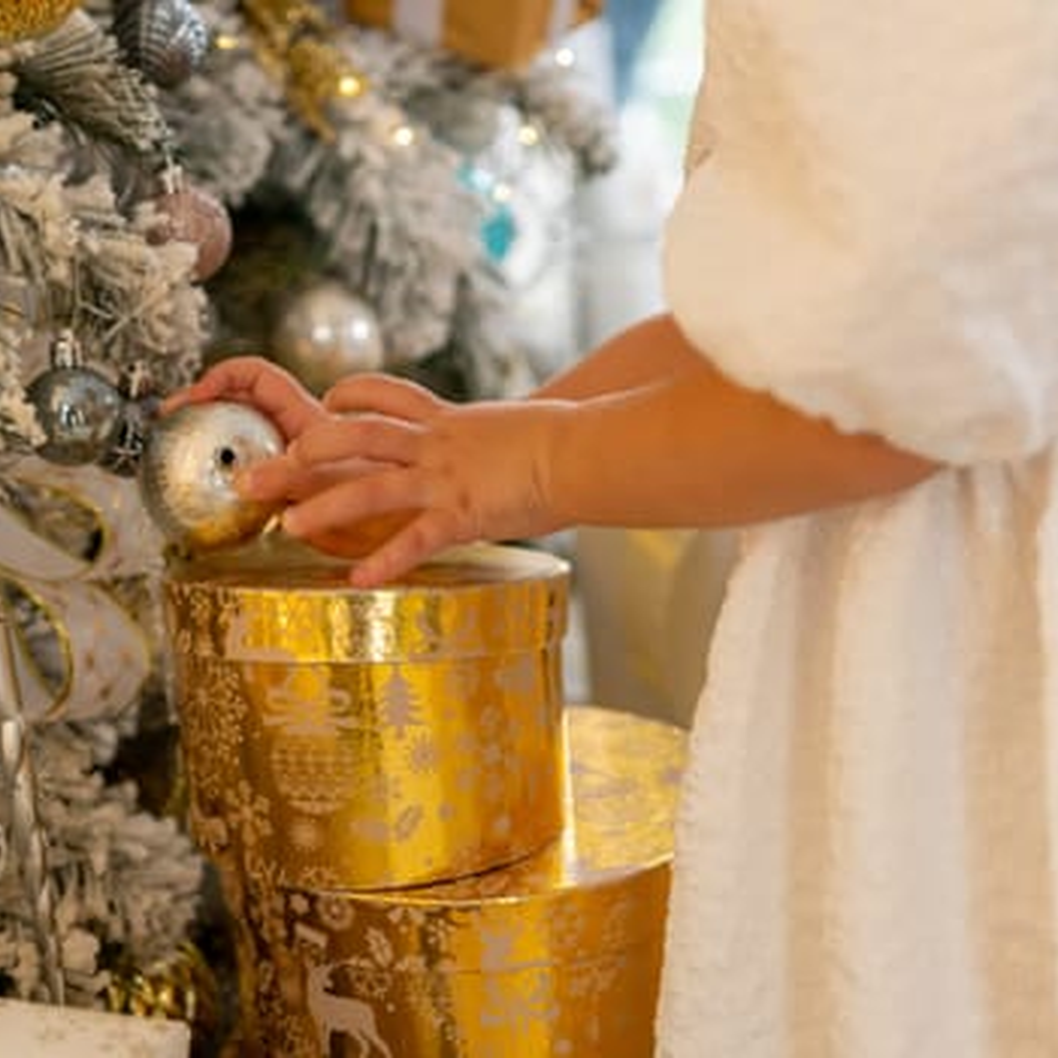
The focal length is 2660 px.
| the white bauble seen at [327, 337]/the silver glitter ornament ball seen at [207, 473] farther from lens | white bauble |
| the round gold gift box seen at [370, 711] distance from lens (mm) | 1070 |
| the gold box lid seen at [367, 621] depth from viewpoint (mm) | 1063 |
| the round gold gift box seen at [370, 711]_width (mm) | 156 |
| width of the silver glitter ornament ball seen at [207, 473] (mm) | 62 |
